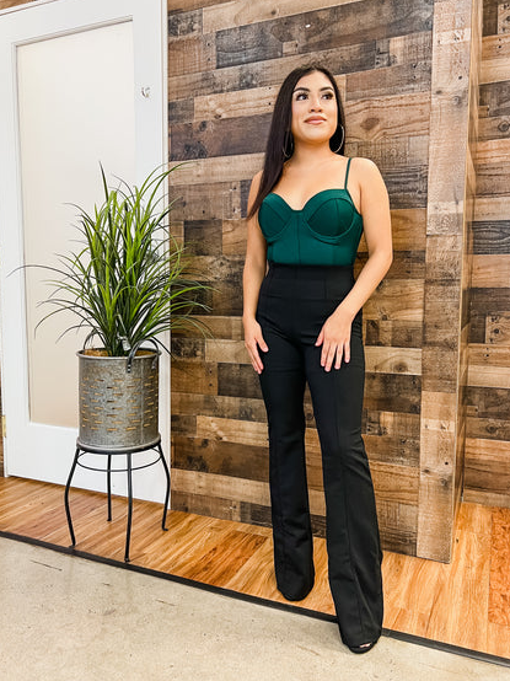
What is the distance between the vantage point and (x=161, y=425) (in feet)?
8.28

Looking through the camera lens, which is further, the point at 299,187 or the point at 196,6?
the point at 196,6

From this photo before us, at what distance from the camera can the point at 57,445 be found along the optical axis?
275cm

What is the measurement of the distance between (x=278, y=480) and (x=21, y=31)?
2.26 m

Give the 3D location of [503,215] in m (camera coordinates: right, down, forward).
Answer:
(1.03, -0.52, 2.45)

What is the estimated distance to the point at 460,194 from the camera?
1.94 m

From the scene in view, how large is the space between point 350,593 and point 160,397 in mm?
1189

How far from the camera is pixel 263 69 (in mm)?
2189

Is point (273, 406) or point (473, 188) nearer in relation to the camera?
point (273, 406)

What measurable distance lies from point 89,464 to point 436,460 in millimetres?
1520

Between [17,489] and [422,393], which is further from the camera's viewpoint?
[17,489]

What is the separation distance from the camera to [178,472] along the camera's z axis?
8.22 ft

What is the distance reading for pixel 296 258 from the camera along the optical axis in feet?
5.74

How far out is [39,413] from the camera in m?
2.80

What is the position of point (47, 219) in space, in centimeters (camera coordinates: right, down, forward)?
(-94, -55, 268)

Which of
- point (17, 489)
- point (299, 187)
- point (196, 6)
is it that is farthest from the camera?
point (17, 489)

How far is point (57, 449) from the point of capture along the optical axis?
9.04 ft

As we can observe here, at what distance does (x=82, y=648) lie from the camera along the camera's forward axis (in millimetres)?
1622

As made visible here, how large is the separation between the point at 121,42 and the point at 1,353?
152 cm

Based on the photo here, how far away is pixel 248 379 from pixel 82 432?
0.65m

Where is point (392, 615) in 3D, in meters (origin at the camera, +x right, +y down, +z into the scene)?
(0.41, 0.82, 1.78)

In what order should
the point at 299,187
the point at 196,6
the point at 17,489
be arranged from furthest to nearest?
1. the point at 17,489
2. the point at 196,6
3. the point at 299,187

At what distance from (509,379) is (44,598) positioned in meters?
1.96
